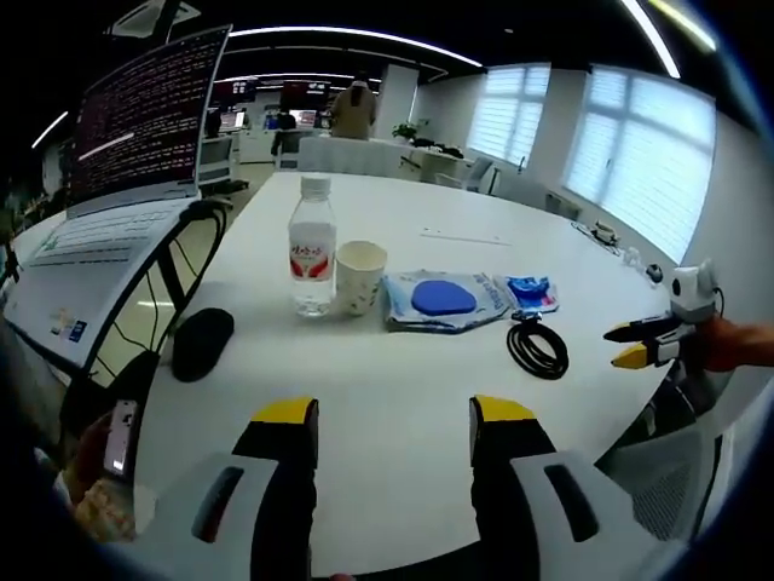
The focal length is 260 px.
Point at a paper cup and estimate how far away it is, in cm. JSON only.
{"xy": [358, 276], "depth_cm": 28.8}
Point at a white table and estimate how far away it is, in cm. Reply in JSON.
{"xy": [398, 400], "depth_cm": 24.5}
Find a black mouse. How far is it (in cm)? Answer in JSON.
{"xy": [200, 344], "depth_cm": 21.5}
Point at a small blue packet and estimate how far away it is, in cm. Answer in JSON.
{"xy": [529, 291], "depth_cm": 43.6}
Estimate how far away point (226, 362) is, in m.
0.230
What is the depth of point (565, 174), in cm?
225.3
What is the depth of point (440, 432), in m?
0.221
